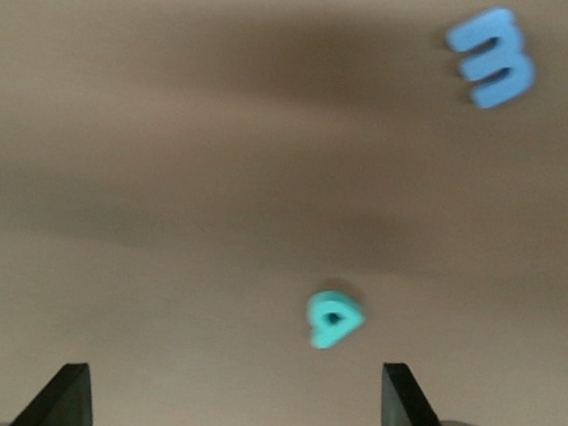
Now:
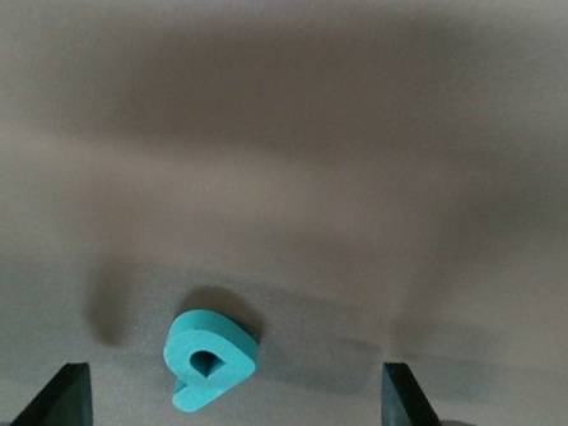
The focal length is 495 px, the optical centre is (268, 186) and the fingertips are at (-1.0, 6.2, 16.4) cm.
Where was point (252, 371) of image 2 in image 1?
[362, 322]
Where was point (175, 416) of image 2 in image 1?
[309, 351]
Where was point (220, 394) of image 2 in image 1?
[342, 337]
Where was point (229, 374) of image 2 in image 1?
[347, 325]
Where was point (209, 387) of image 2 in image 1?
[334, 333]
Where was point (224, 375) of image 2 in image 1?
[344, 326]
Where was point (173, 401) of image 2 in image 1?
[313, 342]
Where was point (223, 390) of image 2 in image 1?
[343, 335]
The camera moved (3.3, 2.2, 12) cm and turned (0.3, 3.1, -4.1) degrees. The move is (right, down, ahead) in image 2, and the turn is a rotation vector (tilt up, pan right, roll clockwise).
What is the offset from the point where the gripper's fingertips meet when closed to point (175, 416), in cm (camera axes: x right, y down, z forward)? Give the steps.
Match in image 1: (309, 351)
Lens distortion: small
Without the rotation = (309, 351) rotated by (-0.3, -3.1, 4.1) degrees = (270, 355)
Shift in x = 270 - 175 = 95 px
Pixels from centre = 270 - 268 = 2 px
Depth = (focal length * move right - pixels from centre * move ahead) / shift = (495 * 3.3 - 2 * 12) / 95 = (1633.5 - 24) / 95 = 1609.5 / 95 = 16.9 cm
Right of the camera = (x - centre x) * depth / focal length = (175 - 268) * 16.9 / 495 = -3.2 cm
Down from the camera = (y - centre y) * depth / focal length = (416 - 186) * 16.9 / 495 = 7.9 cm
From the fingertips = (right, down, depth) - fingertips = (-3.2, 7.9, 16.9) - (-1.0, 6.2, 16.4) = (-2.2, 1.7, 0.5) cm
Between the fingers? maybe
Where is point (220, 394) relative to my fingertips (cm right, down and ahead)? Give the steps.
Match in image 1: (342, 337)
Lens distortion: small
Without the rotation = (342, 337) rotated by (-0.3, -3.1, 4.1) degrees = (304, 343)
Shift in x = 304 - 220 = 84 px
Pixels from centre = 304 - 268 = 36 px
Depth = (focal length * move right - pixels from centre * move ahead) / shift = (495 * 3.3 - 36 * 12) / 84 = (1633.5 - 432) / 84 = 1201.5 / 84 = 14.3 cm
Right of the camera = (x - centre x) * depth / focal length = (220 - 268) * 14.3 / 495 = -1.4 cm
Down from the camera = (y - centre y) * depth / focal length = (394 - 186) * 14.3 / 495 = 6.0 cm
From the fingertips = (right, down, depth) - fingertips = (-1.4, 6.0, 14.3) - (-1.0, 6.2, 16.4) = (-0.4, -0.2, -2.1) cm
Between the fingers? yes
